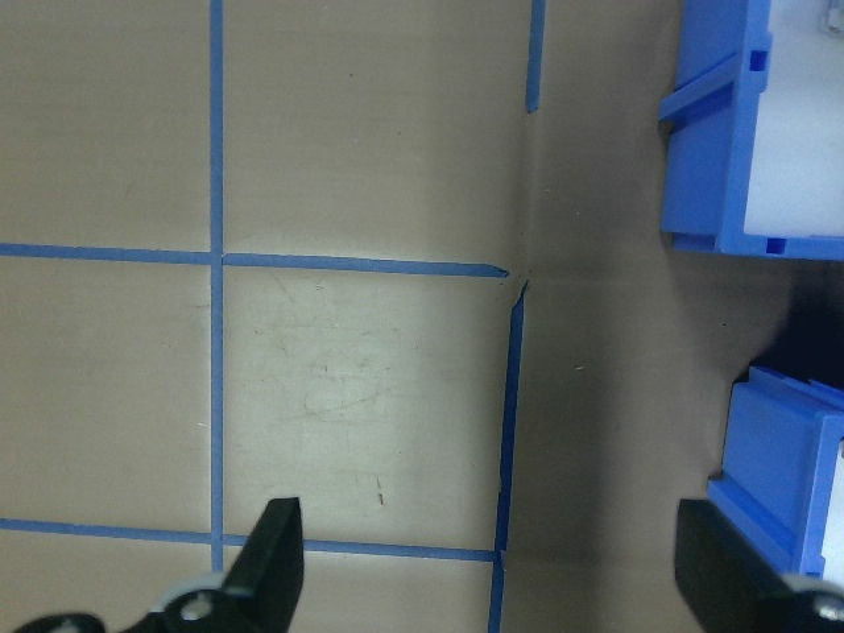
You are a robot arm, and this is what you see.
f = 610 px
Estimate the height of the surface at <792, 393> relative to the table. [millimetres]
It's 58 millimeters up.

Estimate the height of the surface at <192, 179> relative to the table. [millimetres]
Its height is 0 millimeters.

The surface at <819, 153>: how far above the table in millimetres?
Its height is 24 millimeters.

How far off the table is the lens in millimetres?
The camera is at 477 millimeters.

